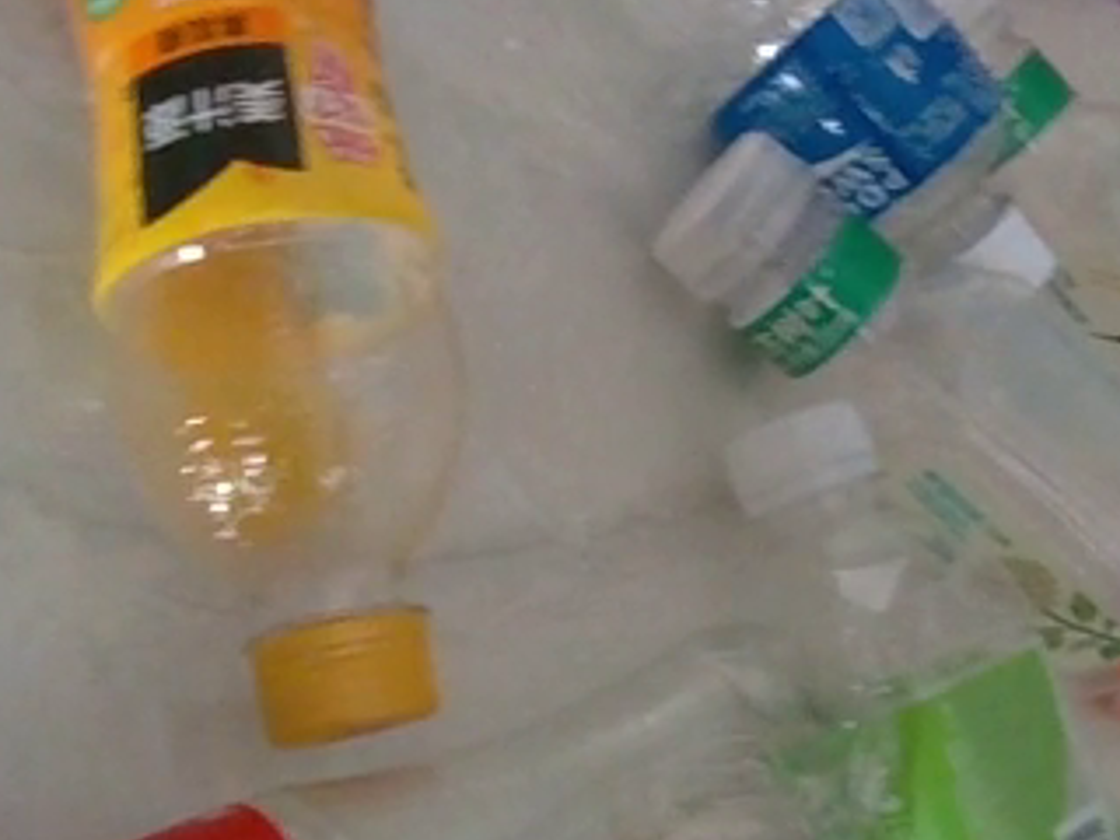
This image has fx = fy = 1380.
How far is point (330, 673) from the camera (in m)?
0.222
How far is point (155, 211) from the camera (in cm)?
22.9
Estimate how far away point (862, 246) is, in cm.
31.8
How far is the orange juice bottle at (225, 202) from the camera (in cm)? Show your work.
Actual span ≈ 5.4 cm
Edges: (99, 227), (409, 168)
Span in the image = sqrt((409 - 99)^2 + (227 - 168)^2) = 316 px
Depth = focal length * actual span / span in the image = 1380 * 5.4 / 316 = 23.6 cm
